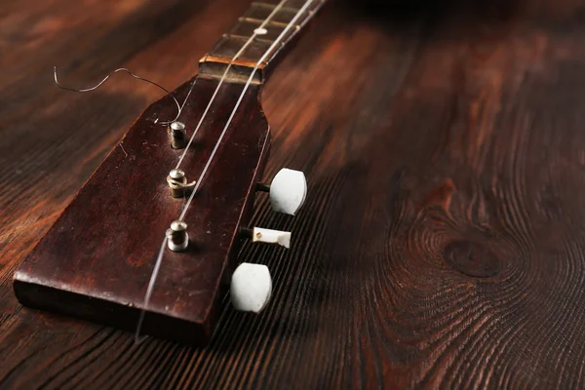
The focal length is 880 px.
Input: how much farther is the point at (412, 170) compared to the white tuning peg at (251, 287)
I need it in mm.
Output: The point at (412, 170) is 118 mm farther back.
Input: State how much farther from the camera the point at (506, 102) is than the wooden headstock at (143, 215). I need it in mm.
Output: About 171 mm.
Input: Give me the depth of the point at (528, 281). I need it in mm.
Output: It's roughly 396 mm from the lens.
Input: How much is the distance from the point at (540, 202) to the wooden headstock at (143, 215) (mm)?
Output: 206 mm
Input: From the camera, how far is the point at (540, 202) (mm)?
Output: I'd say 448 mm.
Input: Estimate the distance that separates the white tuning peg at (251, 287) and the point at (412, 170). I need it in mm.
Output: My estimate is 151 mm.
